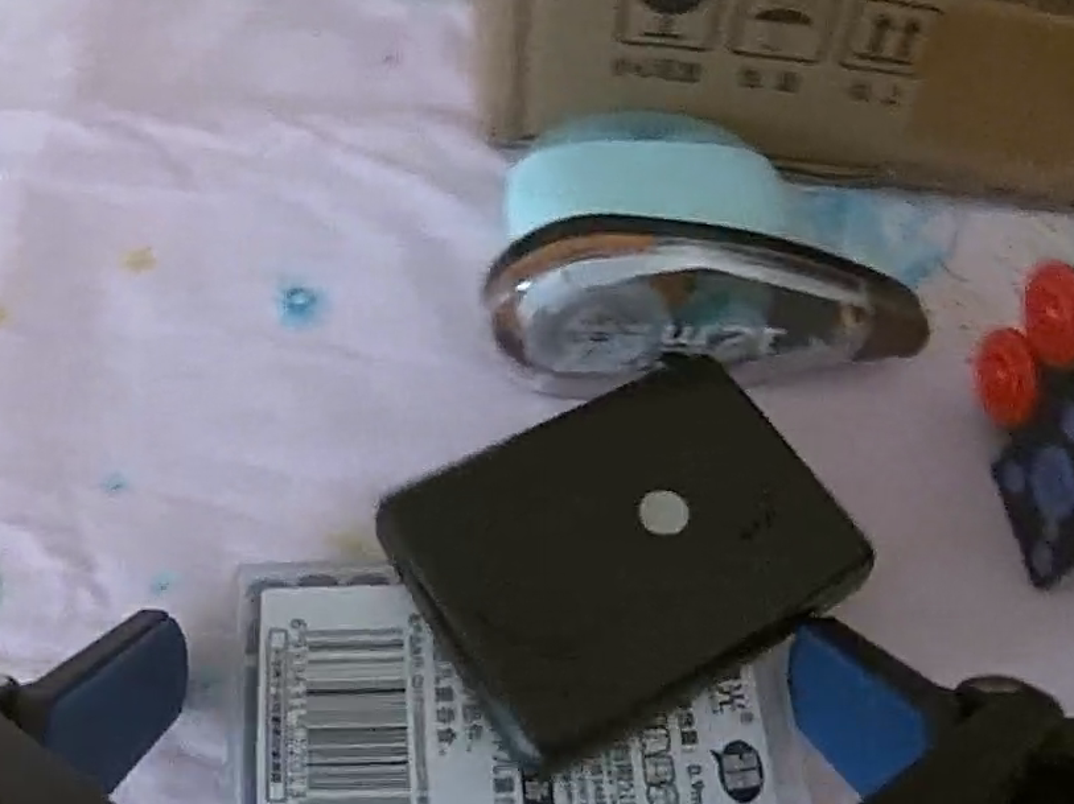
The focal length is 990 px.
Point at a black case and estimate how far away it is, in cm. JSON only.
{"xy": [624, 548], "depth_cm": 15.2}
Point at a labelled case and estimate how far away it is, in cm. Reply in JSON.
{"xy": [366, 759], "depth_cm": 14.5}
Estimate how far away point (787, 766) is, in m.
0.14
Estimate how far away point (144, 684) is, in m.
0.12
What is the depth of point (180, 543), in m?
0.16
